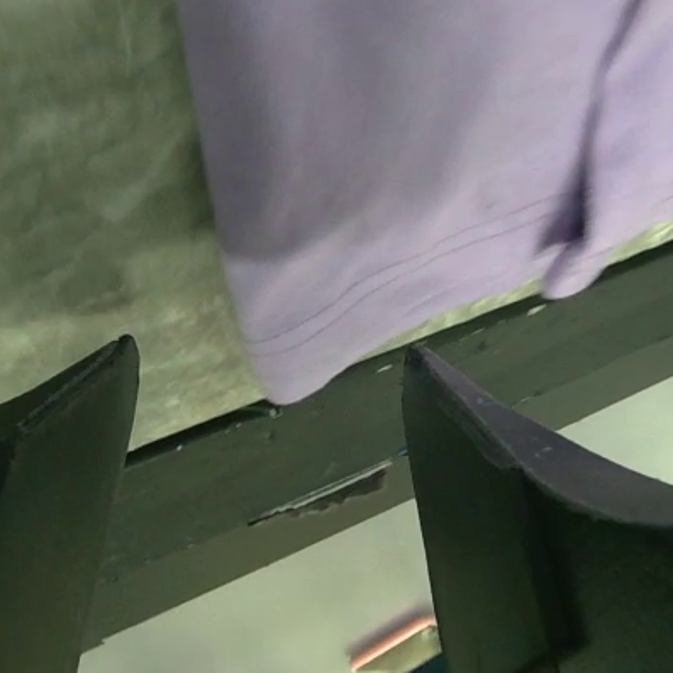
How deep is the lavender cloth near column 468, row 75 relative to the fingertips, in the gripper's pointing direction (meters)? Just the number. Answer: 0.054
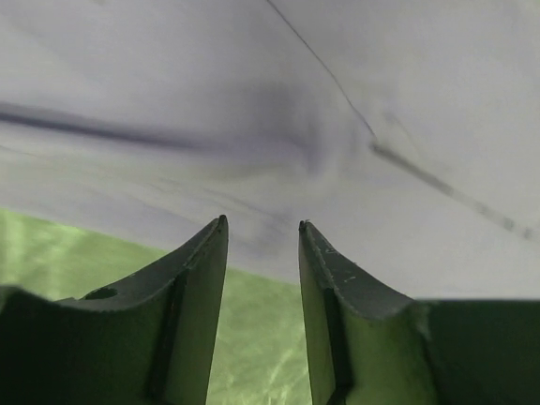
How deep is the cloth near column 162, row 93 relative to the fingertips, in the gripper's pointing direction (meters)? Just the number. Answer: 0.064
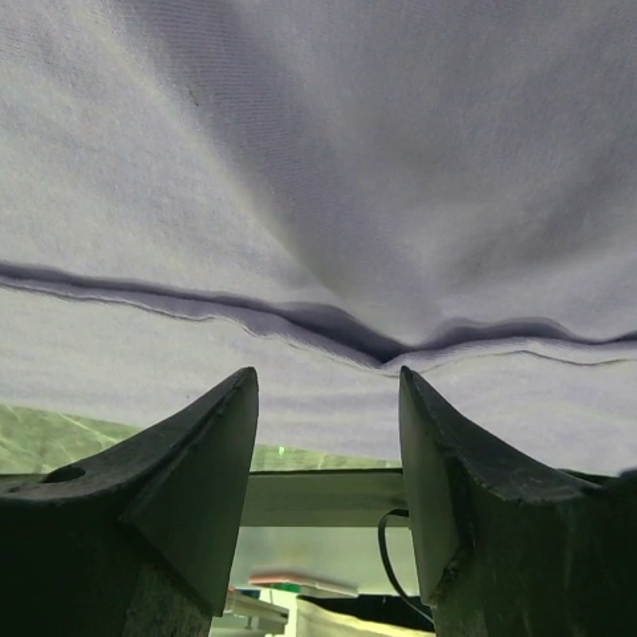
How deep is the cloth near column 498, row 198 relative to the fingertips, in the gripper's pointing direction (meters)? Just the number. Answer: 0.023
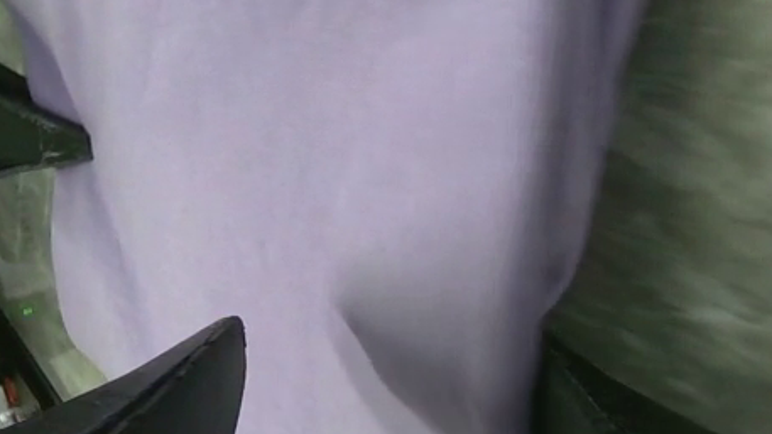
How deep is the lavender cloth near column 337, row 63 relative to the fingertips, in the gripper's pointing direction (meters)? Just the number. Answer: 0.043
